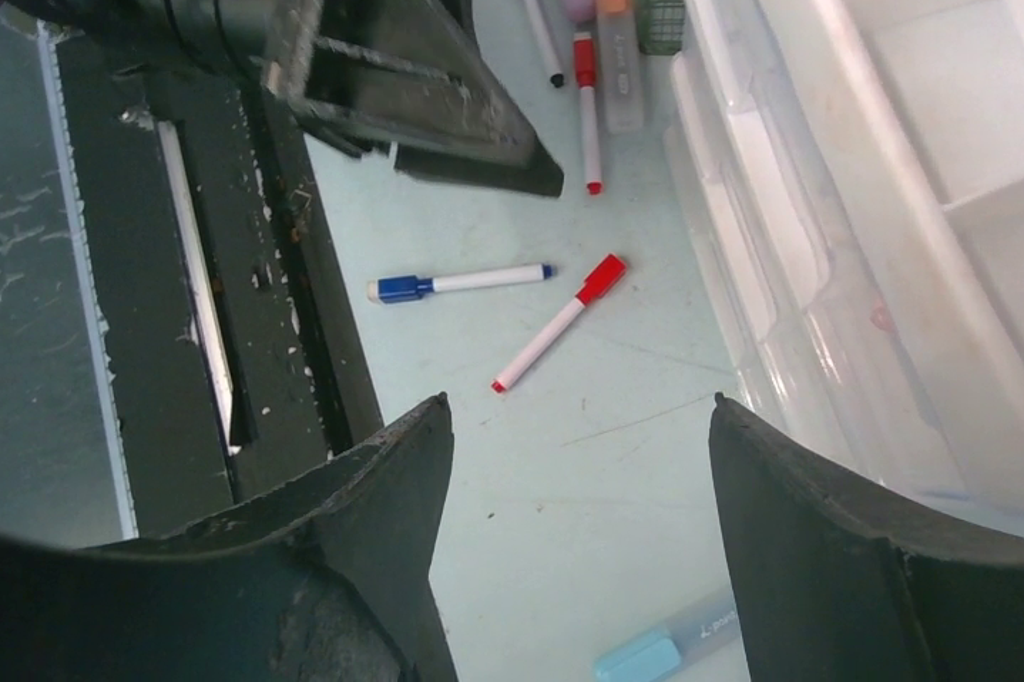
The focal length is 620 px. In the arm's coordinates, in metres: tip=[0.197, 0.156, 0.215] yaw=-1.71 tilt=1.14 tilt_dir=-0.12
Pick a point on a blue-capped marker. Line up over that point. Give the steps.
Blue-capped marker: pixel (402, 289)
Where the gripper would land: (602, 460)
Offset right in the picture ≈ -0.118 m
Offset up in the picture ≈ 0.101 m
Picture right, in the arm's axes = (cos(yaw), sin(yaw)) = (cos(-1.71), sin(-1.71)) = (-0.139, -0.990)
Picture up, in the arm's axes = (-sin(yaw), cos(yaw)) = (0.990, -0.139)
Move = offset right × picture right + offset up × picture up = -0.118 × (-0.139, -0.990) + 0.101 × (0.990, -0.139) = (0.116, 0.103) m
Target = tip + move = (0.197, 0.156) + (0.116, 0.103) = (0.313, 0.259) m
Distance to move = √(0.116² + 0.103²) = 0.155 m
Lined up already (within 0.02 m)? 0.155 ≥ 0.02, so no
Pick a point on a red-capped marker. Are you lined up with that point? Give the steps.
Red-capped marker: pixel (604, 276)
Where the gripper would land: (602, 460)
Offset right in the picture ≈ 0.003 m
Offset up in the picture ≈ 0.104 m
Picture right, in the arm's axes = (cos(yaw), sin(yaw)) = (cos(-1.71), sin(-1.71)) = (-0.139, -0.990)
Picture up, in the arm's axes = (-sin(yaw), cos(yaw)) = (0.990, -0.139)
Move = offset right × picture right + offset up × picture up = 0.003 × (-0.139, -0.990) + 0.104 × (0.990, -0.139) = (0.103, -0.017) m
Target = tip + move = (0.197, 0.156) + (0.103, -0.017) = (0.300, 0.139) m
Distance to move = √(0.103² + (-0.017)²) = 0.104 m
Lined up (within 0.02 m)? 0.104 ≥ 0.02, so no
